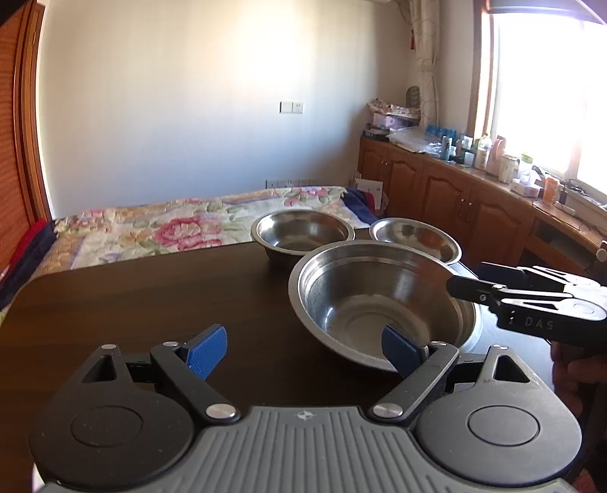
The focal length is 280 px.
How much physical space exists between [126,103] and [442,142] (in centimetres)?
200.2

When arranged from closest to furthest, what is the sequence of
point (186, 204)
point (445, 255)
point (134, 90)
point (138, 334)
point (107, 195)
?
point (138, 334)
point (445, 255)
point (186, 204)
point (134, 90)
point (107, 195)

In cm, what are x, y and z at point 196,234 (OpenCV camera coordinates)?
(-39.9, -10.8, 96.8)

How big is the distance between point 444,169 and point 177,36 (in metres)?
1.852

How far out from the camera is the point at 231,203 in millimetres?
1217

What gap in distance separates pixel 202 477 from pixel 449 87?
2.163 meters

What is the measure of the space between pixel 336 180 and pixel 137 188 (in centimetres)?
152.3

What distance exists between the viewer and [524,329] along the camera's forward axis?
0.134 metres

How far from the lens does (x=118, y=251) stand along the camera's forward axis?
818mm

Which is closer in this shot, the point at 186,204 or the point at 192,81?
the point at 186,204

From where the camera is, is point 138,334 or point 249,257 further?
point 249,257

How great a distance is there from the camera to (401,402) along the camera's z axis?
63mm

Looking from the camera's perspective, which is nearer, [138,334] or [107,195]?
[138,334]

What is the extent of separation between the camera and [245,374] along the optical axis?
8.52 inches

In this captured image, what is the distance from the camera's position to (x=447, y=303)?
242mm

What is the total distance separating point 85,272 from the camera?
30.4 cm

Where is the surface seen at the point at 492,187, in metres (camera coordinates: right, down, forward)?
(0.860, -0.354, 1.068)

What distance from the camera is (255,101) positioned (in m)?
1.673

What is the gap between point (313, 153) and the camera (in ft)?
6.609

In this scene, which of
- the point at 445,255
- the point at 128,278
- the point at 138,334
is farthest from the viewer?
the point at 445,255

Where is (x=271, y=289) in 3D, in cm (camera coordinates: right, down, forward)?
(-3.9, 2.8, 31.5)

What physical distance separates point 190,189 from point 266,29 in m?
1.265

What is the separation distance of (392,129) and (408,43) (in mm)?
889
